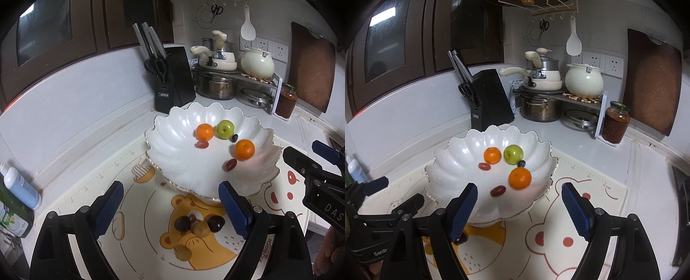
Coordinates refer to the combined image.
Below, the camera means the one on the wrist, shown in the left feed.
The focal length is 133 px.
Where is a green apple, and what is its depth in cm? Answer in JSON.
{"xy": [225, 129], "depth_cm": 30.2}
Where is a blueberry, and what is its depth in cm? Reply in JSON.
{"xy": [235, 138], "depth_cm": 30.2}
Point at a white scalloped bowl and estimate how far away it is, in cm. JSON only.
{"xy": [172, 151], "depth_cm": 30.2}
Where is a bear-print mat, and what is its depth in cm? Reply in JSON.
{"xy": [120, 172], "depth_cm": 28.2}
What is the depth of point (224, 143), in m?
0.32
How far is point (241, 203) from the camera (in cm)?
7.6
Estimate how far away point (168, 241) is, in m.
0.17
